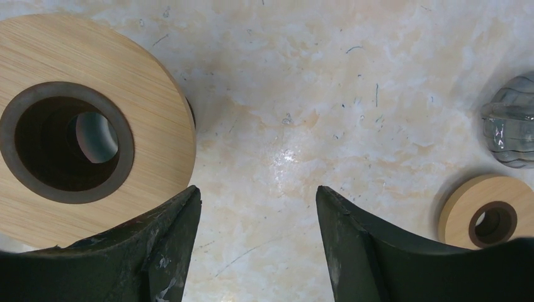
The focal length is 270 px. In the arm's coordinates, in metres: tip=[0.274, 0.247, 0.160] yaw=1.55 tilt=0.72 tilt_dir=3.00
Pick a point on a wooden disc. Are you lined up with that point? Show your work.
Wooden disc: pixel (58, 48)
Spot straight below the gripper: (247, 151)
Gap right in the picture: about -0.093 m
Gap up in the picture: about 0.071 m
Picture right, in the arm's axes = (cos(yaw), sin(yaw)) = (cos(1.55), sin(1.55)) = (0.021, 1.000)
Picture up, in the arm's axes = (-sin(yaw), cos(yaw)) = (-1.000, 0.021)
Move = gap right * picture right + gap up * picture up = -0.093 * (0.021, 1.000) + 0.071 * (-1.000, 0.021) = (-0.073, -0.092) m
Goal = tip + move = (0.274, 0.247) + (-0.073, -0.092) = (0.201, 0.155) m
Length of the move = sqrt((-0.073)^2 + (-0.092)^2) = 0.117 m
Lined up (within 0.02 m)? 0.117 >= 0.02, so no
